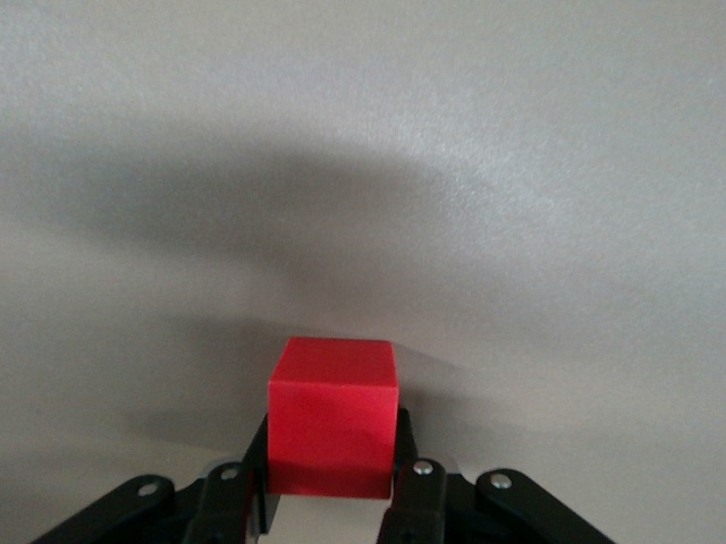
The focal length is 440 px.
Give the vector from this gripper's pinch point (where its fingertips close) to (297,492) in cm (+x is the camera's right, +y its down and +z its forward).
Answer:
(-0.8, 0.2, -4.2)

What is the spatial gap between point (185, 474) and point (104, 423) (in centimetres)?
3.4

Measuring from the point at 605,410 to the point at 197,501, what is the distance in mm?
133

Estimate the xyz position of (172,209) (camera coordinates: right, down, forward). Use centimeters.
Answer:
(-6.1, -2.0, 13.8)

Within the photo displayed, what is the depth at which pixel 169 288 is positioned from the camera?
14.3 cm

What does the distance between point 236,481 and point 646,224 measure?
5.63 inches

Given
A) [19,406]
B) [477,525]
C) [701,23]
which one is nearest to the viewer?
[477,525]

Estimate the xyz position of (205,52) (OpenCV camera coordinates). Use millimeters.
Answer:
(-47, -65, 128)

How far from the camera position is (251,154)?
13.4 cm

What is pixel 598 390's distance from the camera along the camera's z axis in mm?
150

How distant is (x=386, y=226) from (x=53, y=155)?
105mm

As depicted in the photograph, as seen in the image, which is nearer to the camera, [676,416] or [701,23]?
[701,23]

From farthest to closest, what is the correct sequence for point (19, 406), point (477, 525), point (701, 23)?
point (19, 406)
point (701, 23)
point (477, 525)

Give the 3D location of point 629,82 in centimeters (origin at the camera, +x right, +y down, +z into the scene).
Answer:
(7.8, -5.7, 13.0)

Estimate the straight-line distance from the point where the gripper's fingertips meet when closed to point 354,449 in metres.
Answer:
0.046

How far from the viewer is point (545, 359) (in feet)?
0.486

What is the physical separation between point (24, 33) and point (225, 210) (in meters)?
0.075

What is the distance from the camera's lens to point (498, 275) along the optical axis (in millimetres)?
142

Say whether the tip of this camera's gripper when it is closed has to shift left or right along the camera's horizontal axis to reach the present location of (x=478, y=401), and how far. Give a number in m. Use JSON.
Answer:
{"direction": "right", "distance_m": 0.050}

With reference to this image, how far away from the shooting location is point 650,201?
137 millimetres

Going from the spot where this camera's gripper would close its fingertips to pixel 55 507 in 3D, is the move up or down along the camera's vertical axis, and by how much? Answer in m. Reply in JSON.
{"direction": "down", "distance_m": 0.026}

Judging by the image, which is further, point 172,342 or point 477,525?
point 172,342

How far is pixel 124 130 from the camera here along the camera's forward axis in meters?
0.133

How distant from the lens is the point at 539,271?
14.2cm

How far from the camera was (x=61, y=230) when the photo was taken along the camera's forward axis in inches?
5.47

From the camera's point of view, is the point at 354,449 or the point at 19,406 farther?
the point at 19,406
